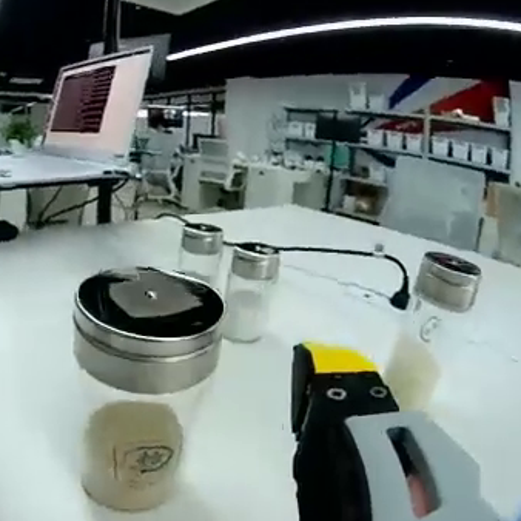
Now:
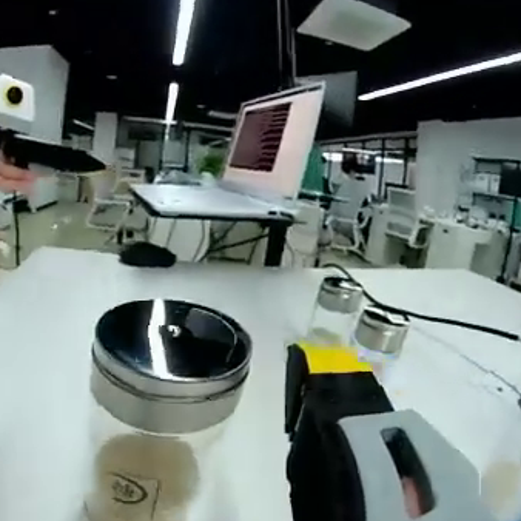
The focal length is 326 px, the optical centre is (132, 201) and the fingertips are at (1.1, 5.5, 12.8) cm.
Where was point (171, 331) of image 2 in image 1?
[149, 295]
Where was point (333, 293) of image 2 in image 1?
[197, 238]
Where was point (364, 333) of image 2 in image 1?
[240, 267]
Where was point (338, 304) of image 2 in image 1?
[202, 247]
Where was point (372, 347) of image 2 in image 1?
[250, 277]
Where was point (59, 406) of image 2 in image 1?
[0, 397]
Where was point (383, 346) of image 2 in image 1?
[262, 274]
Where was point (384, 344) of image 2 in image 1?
[263, 272]
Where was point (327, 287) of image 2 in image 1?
[189, 234]
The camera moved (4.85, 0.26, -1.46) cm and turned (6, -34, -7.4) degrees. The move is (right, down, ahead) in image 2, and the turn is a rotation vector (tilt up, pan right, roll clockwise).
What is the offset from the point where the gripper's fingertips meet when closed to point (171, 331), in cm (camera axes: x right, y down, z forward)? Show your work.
Match in image 1: (149, 295)
Lens distortion: small
Corrected for the turn = (149, 295) rotated by (-6, 34, 7.4) degrees = (362, 379)
Disparity in x = 362 - 171 = 191 px
Pixels from centre = 362 - 132 = 230 px
Depth = (focal length * move right - pixels from centre * move ahead) / disparity = (326 * 4.85 - 230 * (-1.46)) / 191 = (1581.1 - (-335.8)) / 191 = 1916.9 / 191 = 10.0 cm
Right of the camera ~ 1.3 cm
Down from the camera ~ 4.3 cm
Offset = (right, down, depth) - fingertips = (1.3, 4.3, 10.0) - (1.1, 5.5, 12.8) = (0.2, -1.2, -2.8) cm
Would the fingertips close on that exact spot? maybe
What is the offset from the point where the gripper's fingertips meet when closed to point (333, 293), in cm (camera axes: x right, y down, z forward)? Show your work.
Match in image 1: (197, 238)
Lens distortion: too large to triangulate
Depth by eye ~ 24.5 cm
Right of the camera ~ 18.1 cm
Down from the camera ~ 8.3 cm
Offset = (right, down, depth) - fingertips = (18.1, 8.3, 24.5) - (1.1, 5.5, 12.8) = (17.0, 2.8, 11.7) cm
Would the fingertips close on that exact spot? no
